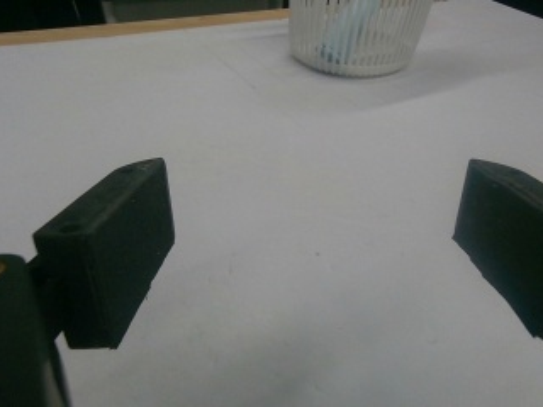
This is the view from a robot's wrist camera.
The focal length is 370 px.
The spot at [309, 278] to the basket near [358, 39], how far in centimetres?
22.9 cm
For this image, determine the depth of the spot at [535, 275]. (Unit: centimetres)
7.5 cm
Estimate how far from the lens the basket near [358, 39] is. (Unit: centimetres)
30.6 cm
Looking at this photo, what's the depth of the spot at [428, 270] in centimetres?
17.3 cm
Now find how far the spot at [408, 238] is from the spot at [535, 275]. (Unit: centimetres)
11.5 cm
